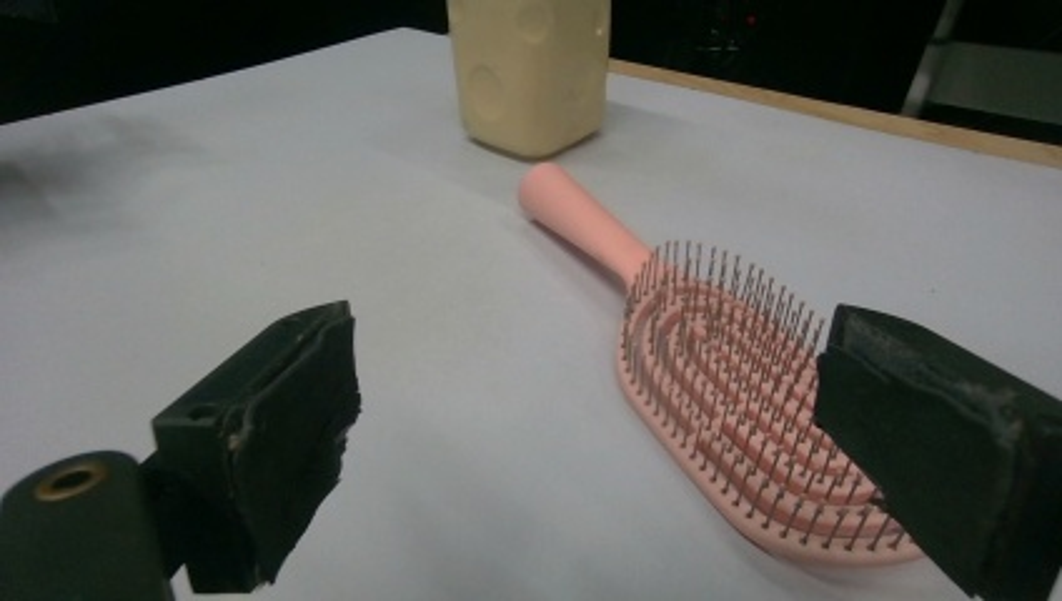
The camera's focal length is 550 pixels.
For someone standing in front of the camera and facing it, is the pink hairbrush to their right or left?

left

Which side edge of the frame is the pink hairbrush closest to: left or right?

right

If pixels are streamed from the bottom row upward, does the pink hairbrush arrive after the pink handle?

no

